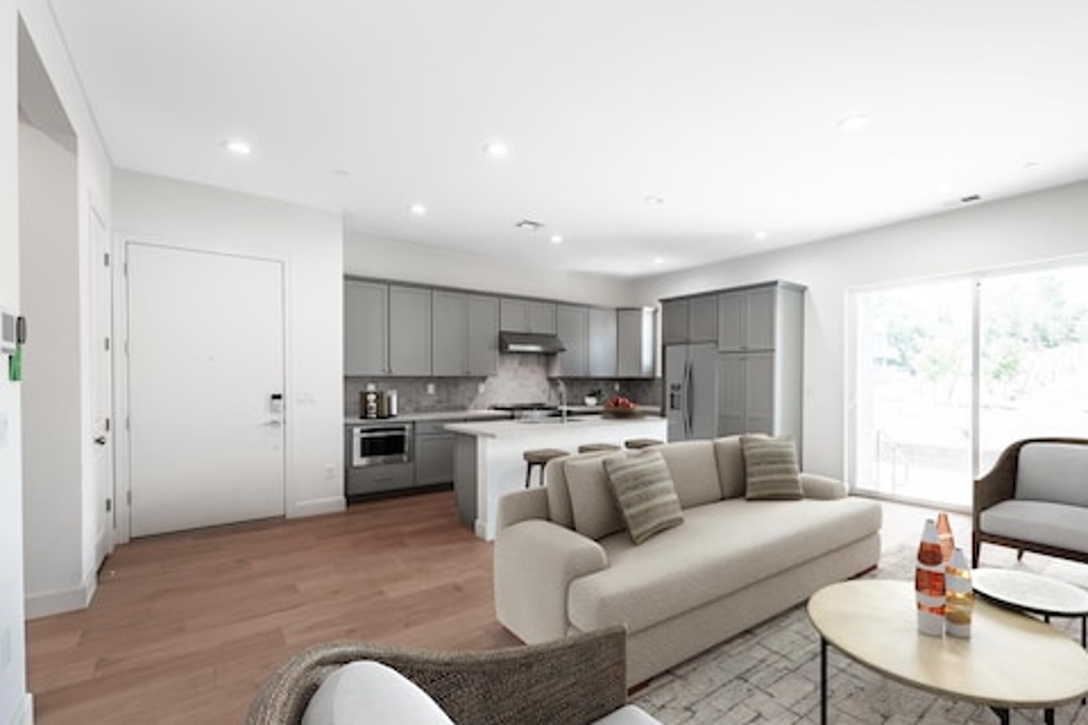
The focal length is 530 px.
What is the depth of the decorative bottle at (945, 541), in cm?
211.9
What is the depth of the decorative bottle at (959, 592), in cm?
192.5
